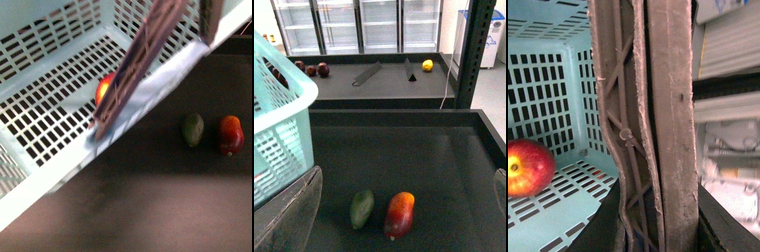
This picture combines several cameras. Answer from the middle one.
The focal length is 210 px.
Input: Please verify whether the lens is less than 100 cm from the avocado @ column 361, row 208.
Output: Yep.
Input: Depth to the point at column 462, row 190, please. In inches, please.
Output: Around 22.3 in.
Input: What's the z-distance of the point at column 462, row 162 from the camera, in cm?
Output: I'd estimate 66.1 cm.
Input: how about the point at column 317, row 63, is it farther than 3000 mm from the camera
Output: Nope.
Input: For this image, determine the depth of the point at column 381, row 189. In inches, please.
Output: Somewhere near 22.8 in.
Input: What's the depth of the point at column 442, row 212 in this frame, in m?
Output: Roughly 0.512 m from the viewpoint.
